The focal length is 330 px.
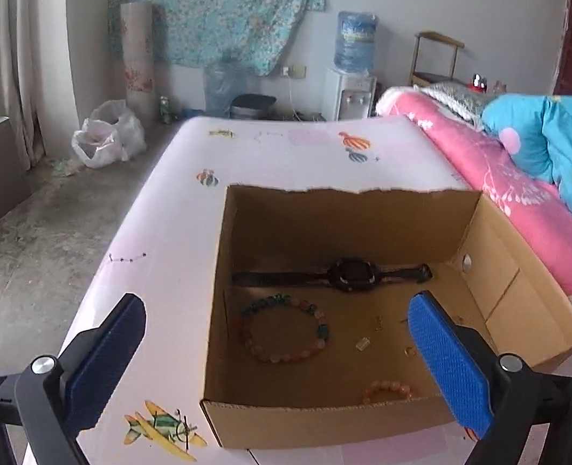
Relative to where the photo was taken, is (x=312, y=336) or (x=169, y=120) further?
(x=169, y=120)

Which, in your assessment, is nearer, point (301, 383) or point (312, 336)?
point (301, 383)

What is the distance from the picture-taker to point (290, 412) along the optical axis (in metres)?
0.156

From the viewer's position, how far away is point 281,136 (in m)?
0.687

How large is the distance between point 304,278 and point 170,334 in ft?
0.513

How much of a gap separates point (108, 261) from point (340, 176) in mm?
398

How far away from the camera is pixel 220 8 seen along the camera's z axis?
160.9 cm

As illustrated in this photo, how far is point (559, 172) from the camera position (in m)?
0.500

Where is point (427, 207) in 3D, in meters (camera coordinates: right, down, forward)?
(0.158, -0.026, 0.344)

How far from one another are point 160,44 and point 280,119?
2.960 feet

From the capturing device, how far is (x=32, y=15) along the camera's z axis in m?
0.969

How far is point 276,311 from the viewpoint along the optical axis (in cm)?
33.2

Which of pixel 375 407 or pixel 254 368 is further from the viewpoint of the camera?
pixel 254 368

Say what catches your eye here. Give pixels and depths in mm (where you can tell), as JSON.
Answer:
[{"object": "blue garment", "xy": [571, 153]}, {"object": "pink flowered blanket", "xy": [545, 239], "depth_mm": 406}, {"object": "orange bead bracelet", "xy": [389, 388]}, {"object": "black watch", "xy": [351, 274], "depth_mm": 360}, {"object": "multicoloured bead bracelet", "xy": [275, 356]}, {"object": "open cardboard box", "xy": [329, 423], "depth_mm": 176}]

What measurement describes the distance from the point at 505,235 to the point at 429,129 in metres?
0.514

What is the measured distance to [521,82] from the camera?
2.078 metres

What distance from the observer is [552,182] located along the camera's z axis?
0.564 metres

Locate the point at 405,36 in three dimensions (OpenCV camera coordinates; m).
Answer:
(0.813, -1.288, 1.824)
